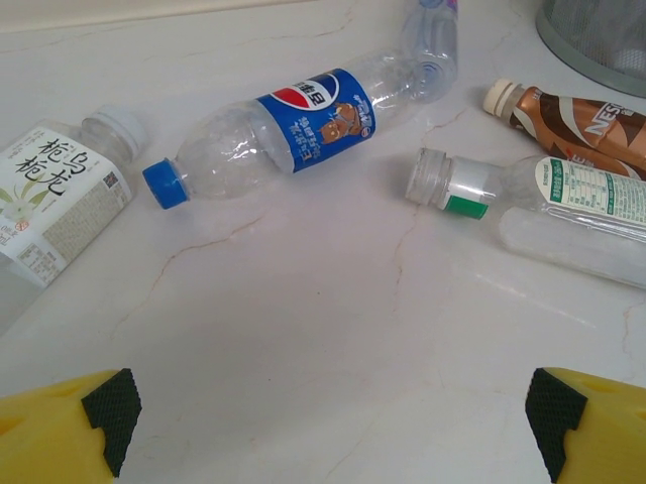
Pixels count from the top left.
Suppose someone exchanges the positions of the blue label at (324, 115) and the white printed label at (64, 191); where would the white printed label at (64, 191) sit relative to the blue label at (324, 115) in the photo, left or right?

right

Which side, left or right, should the arm veer to deliberately nudge the white printed label at (64, 191)?

left

Plotting raw top-origin pixel (x, y) centers on a standard y-up chart, which point sits nearer the chart's top, the white printed label at (64, 191) or the blue label at (324, 115)?

the white printed label

